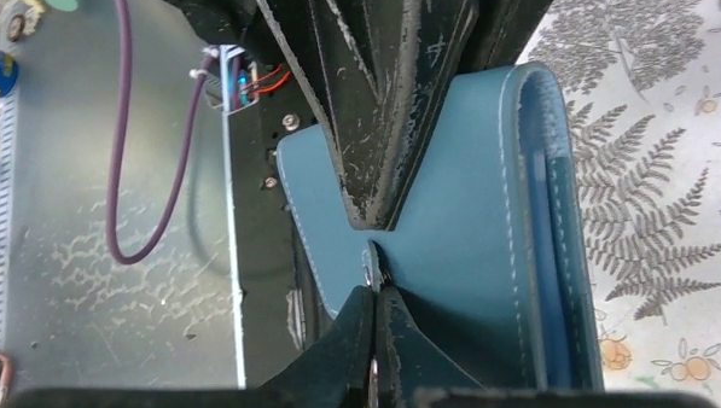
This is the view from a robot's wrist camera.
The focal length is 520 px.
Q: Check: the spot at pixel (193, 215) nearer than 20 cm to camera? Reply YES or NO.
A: NO.
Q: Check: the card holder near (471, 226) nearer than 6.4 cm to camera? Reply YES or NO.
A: NO.
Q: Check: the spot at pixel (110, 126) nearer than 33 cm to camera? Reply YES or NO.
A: NO.
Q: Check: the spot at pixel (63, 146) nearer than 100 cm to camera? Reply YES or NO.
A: YES.
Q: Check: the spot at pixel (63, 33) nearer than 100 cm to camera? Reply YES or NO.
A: YES.
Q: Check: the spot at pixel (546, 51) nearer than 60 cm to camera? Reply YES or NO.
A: YES.
